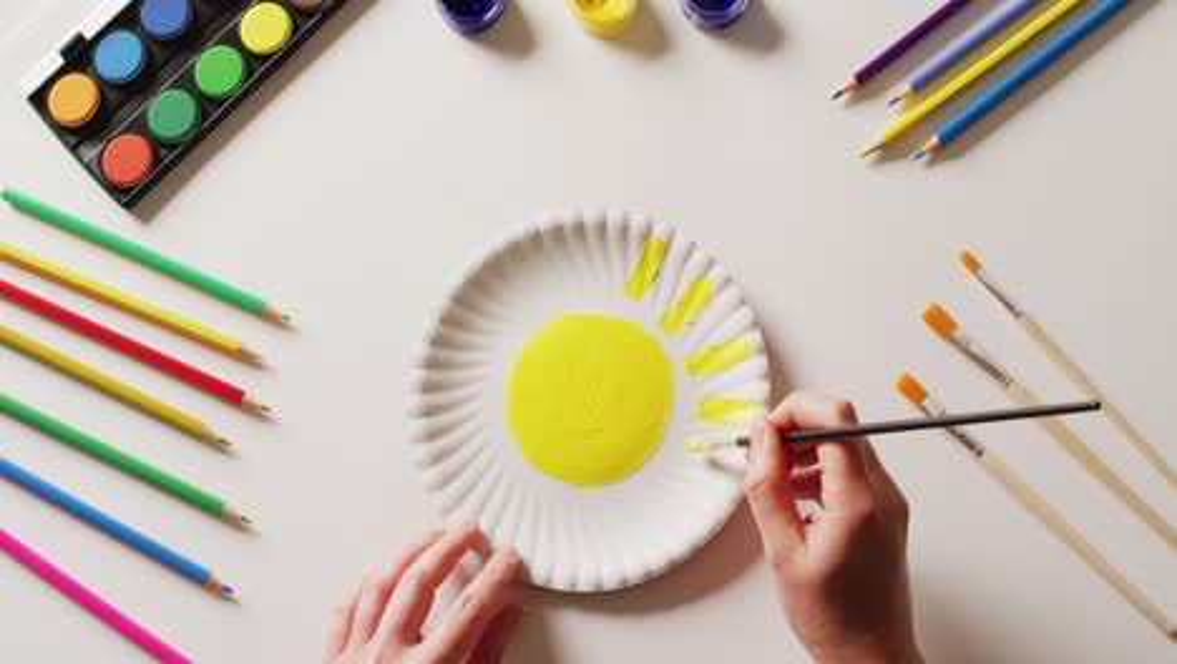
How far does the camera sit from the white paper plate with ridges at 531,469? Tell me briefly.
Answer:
Depth: 92.5 centimetres.
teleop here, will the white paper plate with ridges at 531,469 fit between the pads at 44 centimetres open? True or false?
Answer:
True.
